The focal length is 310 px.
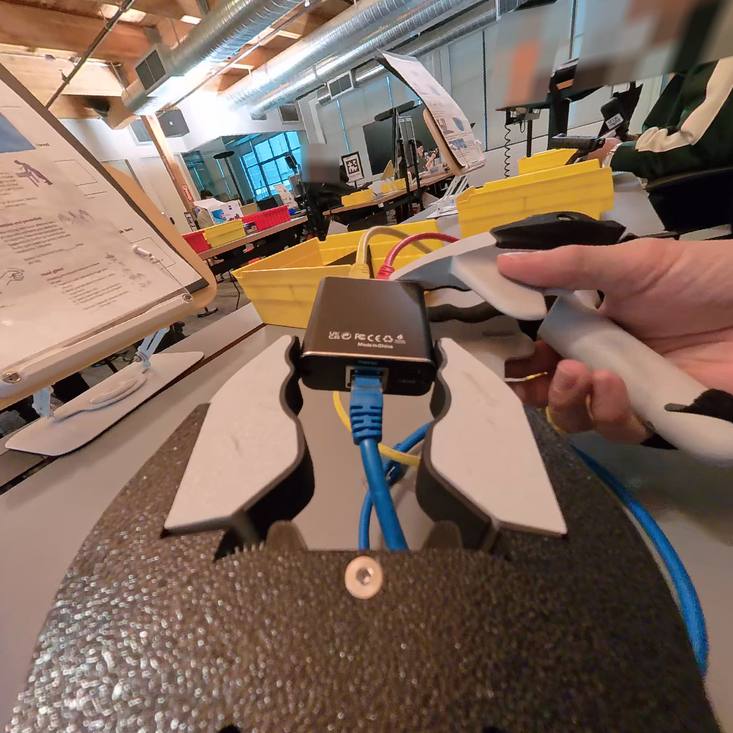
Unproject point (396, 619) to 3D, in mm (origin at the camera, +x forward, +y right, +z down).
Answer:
(45, 4, 37)

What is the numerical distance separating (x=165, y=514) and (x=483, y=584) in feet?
0.197

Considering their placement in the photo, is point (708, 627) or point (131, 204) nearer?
point (708, 627)

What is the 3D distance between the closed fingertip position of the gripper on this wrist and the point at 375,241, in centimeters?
47.6

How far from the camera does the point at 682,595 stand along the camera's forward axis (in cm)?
13.1

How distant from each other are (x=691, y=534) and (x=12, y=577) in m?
0.430

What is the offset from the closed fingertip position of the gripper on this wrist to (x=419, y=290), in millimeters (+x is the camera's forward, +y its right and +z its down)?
(6, 26, -26)

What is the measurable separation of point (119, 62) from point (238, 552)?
23.425ft

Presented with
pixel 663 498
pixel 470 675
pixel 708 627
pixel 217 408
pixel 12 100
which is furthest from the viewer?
pixel 12 100

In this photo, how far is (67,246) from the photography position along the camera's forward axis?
36.0 cm

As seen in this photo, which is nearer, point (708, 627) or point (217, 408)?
point (217, 408)

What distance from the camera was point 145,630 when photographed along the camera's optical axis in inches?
1.71

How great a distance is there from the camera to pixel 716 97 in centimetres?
63.4

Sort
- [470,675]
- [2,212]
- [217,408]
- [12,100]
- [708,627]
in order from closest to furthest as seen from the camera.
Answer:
[470,675]
[217,408]
[708,627]
[2,212]
[12,100]

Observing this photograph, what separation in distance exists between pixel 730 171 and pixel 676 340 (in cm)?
89.1

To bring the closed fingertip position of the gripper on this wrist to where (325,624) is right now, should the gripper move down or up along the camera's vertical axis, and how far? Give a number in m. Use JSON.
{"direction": "down", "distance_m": 0.048}

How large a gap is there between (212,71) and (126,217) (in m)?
5.997

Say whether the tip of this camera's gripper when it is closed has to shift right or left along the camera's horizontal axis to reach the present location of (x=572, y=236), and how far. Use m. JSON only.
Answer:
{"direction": "right", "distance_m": 0.103}

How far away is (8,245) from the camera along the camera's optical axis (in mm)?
324

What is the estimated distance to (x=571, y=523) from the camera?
6.0 cm

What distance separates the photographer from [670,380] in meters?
0.126

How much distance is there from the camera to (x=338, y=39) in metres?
4.834

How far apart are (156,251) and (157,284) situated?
5.6 cm

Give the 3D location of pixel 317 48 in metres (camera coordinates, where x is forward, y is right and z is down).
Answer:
(4.980, -0.788, -5.153)

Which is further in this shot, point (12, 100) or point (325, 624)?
point (12, 100)

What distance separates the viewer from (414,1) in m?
4.248

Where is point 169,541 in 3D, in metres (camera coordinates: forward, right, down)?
(0.057, -0.037, 0.033)
